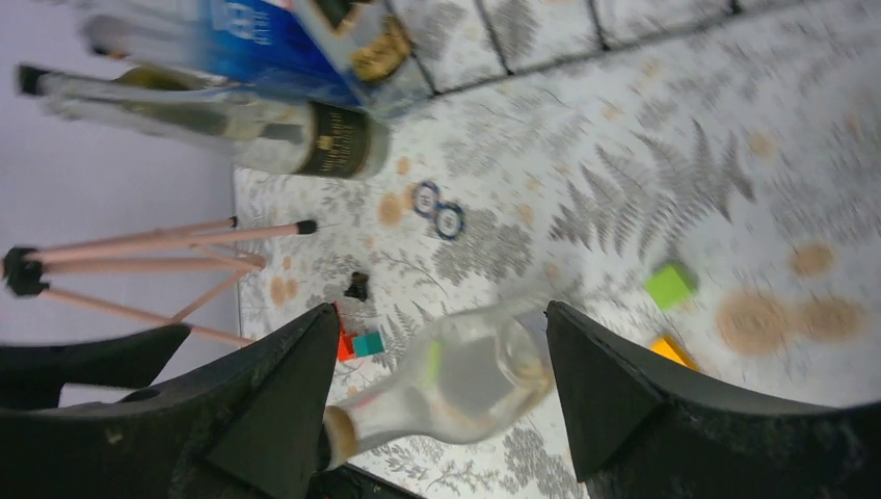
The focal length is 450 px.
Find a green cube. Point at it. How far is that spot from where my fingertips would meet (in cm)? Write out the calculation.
Where the fingertips would meet: pixel (442, 310), depth: about 14.9 cm
Green cube: pixel (671, 283), depth: about 31.8 cm
Forward = object depth - fingertip depth = 31.8 - 14.9 = 16.9 cm
Right of the fingertips: about 16.2 cm
Down from the fingertips: about 0.2 cm
Distance = sqrt(forward^2 + right^2 + down^2) = sqrt(16.9^2 + 16.2^2 + 0.2^2) = 23.4 cm
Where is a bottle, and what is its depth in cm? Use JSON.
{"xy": [289, 137], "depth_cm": 42.2}
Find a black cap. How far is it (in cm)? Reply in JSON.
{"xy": [28, 73], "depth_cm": 34.3}
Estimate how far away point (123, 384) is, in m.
0.32
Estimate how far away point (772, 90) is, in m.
0.29
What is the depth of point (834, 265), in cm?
27.9
